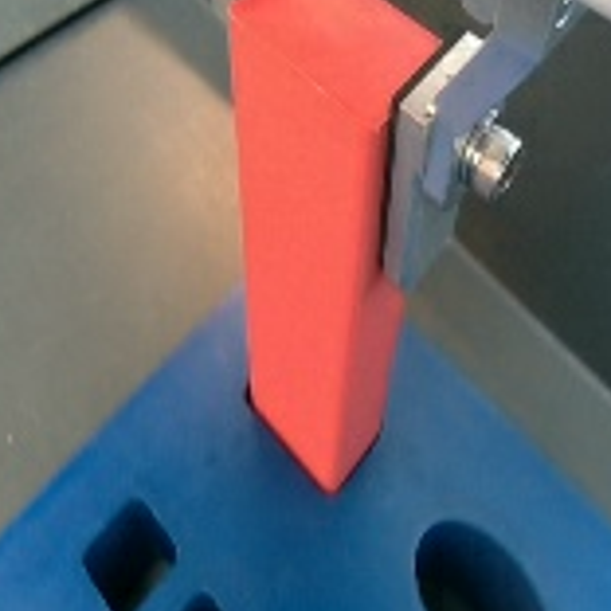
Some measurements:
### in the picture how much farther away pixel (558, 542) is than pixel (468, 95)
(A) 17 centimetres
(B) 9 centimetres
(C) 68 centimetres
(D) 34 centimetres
B

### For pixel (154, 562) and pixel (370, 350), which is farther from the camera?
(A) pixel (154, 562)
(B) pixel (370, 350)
A

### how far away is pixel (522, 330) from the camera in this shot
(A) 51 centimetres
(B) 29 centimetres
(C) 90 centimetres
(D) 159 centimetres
B

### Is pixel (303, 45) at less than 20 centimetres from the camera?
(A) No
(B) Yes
B

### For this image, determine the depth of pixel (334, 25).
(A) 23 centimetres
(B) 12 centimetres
B

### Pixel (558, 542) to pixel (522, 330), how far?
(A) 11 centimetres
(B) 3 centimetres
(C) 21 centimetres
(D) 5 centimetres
A

